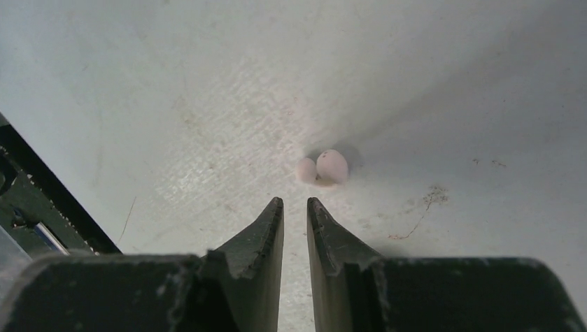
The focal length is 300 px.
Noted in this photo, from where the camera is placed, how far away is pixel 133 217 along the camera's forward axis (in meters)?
0.246

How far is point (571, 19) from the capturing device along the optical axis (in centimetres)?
10.2

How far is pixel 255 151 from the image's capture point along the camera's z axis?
174 mm

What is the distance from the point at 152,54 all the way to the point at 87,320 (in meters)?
0.173

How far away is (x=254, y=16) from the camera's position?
0.463 ft

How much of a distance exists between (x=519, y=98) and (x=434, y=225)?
69 mm

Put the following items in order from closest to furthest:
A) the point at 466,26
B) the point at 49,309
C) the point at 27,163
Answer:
the point at 49,309, the point at 466,26, the point at 27,163

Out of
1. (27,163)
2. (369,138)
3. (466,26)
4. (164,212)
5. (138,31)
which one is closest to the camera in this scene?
(466,26)

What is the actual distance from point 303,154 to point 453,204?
0.078 metres

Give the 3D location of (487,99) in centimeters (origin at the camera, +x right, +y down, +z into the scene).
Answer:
(7.9, -2.7, 12.1)

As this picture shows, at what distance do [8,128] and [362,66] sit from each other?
1.009 feet

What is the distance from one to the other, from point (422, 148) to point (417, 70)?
3.5cm

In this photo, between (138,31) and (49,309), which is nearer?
(49,309)

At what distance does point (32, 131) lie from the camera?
0.248m

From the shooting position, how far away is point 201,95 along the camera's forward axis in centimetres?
17.1

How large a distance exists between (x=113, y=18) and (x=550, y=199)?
23.9cm

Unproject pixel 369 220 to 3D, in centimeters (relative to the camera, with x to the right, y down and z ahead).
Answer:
(4.2, 3.0, 16.6)

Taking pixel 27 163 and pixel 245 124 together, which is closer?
pixel 245 124

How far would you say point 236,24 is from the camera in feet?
0.480

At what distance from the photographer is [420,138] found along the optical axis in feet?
0.450

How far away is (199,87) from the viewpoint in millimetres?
169

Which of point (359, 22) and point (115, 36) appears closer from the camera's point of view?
point (359, 22)

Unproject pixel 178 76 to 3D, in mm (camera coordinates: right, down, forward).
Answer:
(-66, -51, 171)
